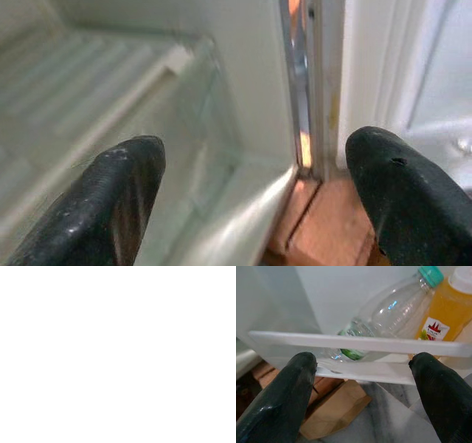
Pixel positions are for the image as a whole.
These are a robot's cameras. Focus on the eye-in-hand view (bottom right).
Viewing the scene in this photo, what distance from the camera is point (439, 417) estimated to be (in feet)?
0.23

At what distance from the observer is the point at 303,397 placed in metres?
0.07

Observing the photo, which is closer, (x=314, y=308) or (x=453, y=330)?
(x=453, y=330)

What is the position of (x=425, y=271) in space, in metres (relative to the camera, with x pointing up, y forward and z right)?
(0.088, 0.160, 0.079)

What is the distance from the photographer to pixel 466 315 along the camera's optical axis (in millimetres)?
149

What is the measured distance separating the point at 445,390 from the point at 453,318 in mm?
123

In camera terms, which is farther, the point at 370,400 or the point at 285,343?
the point at 370,400

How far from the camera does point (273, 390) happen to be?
0.06 meters

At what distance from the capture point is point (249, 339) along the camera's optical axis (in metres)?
0.23

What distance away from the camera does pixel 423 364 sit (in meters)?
0.09

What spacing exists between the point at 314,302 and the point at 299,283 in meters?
0.04

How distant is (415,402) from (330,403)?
12.52 inches

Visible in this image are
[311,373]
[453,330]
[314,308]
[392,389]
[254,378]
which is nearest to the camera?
[311,373]

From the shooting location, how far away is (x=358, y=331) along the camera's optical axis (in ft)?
0.73

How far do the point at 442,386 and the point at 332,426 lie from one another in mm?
497

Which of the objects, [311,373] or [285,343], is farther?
[285,343]

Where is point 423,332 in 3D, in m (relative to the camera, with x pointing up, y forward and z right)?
(0.025, 0.189, 0.090)

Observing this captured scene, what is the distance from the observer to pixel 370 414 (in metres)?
0.55

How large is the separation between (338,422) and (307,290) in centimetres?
42.9

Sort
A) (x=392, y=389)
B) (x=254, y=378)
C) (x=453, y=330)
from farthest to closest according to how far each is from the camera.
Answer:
(x=392, y=389), (x=254, y=378), (x=453, y=330)

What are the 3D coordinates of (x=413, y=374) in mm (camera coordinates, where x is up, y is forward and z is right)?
(-15, 101, 41)

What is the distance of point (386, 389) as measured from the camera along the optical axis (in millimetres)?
593
